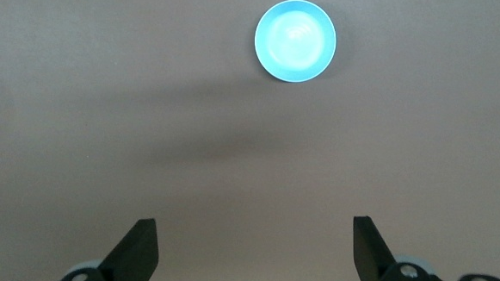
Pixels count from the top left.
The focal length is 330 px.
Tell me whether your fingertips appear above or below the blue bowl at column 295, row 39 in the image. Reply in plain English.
In the image, the fingertips are below the blue bowl at column 295, row 39.

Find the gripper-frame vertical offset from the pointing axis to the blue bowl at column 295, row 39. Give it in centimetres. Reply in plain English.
In the gripper frame, the vertical correction needed to align with the blue bowl at column 295, row 39 is 11.5 centimetres up.

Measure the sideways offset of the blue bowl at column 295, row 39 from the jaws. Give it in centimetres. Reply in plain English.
In the left-right direction, the blue bowl at column 295, row 39 is displaced from the claw by 4.3 centimetres to the right.

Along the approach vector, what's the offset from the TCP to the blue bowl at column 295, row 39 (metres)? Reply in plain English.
Depth-wise, along the approach, the blue bowl at column 295, row 39 lies in front of the fingers by 0.378 metres.

